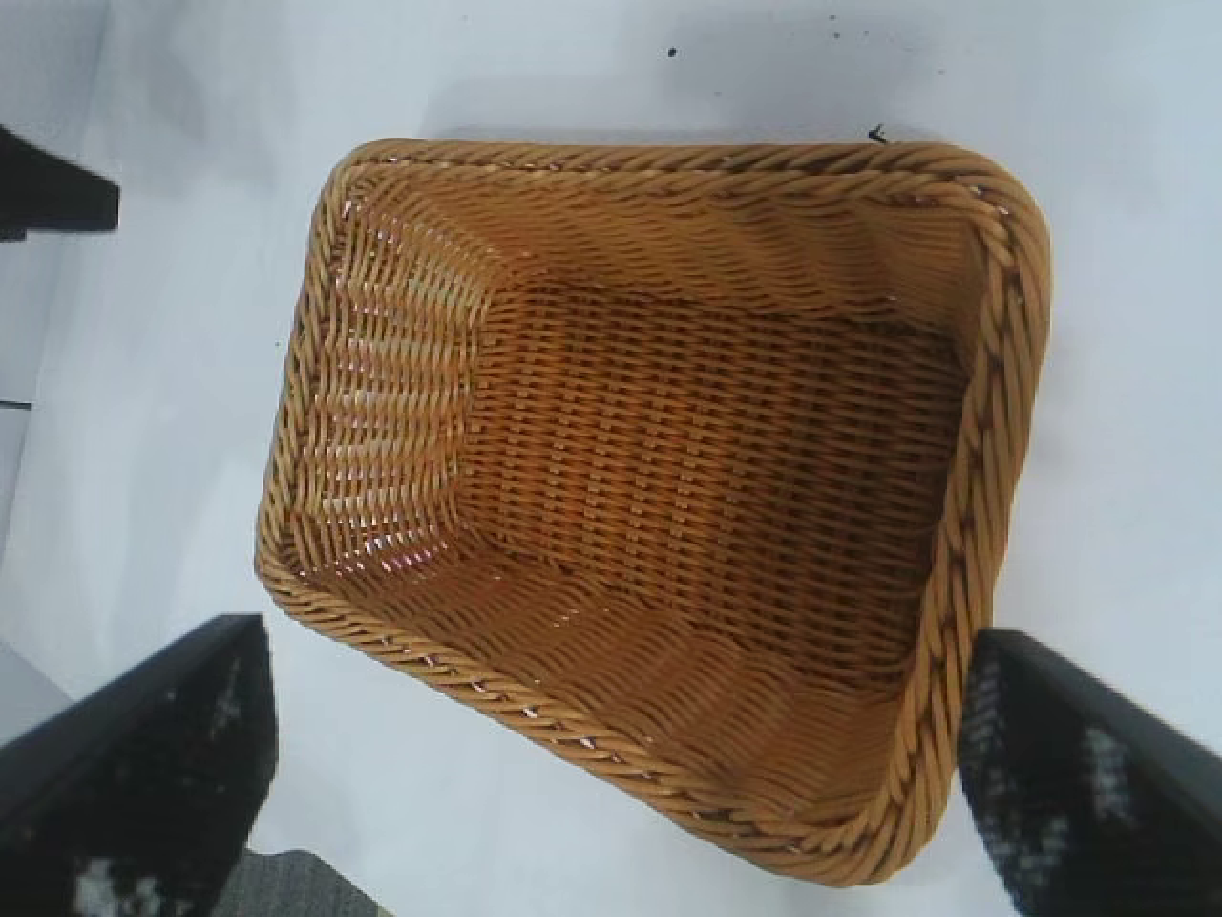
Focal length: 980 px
The basket is at a depth of 381 millimeters.
The basket is approximately 184 millimeters in width.
